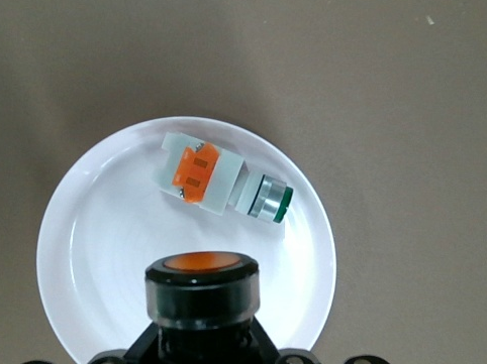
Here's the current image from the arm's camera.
**Question:** Lateral offset, tool tip to the plate located at x=110, y=222?
**Answer:** left: 68 mm

**Question:** Along the approach vector, what's the offset from the TCP to the plate located at x=110, y=222?
**Answer:** 97 mm

**Question:** If I want the jaws centered on the plate located at x=110, y=222 vertically in the wrist view, how far up or down do I go?
**Answer:** up: 26 mm

